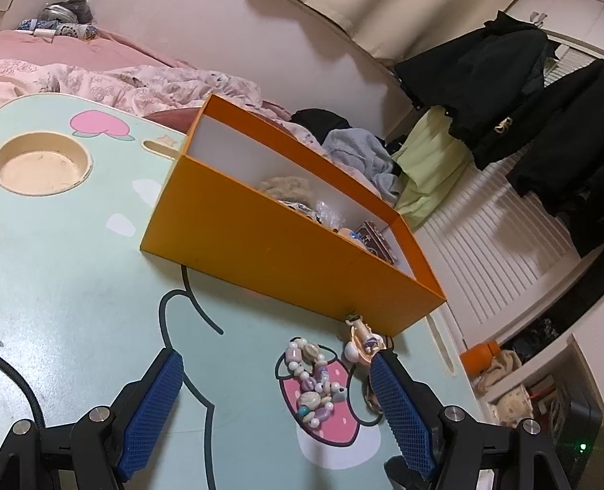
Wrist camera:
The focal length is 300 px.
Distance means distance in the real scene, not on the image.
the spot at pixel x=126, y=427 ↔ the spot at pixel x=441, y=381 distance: 357 millimeters
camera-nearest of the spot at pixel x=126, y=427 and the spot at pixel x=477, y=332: the spot at pixel x=126, y=427
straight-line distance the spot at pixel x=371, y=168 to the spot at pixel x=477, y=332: 703 millimeters
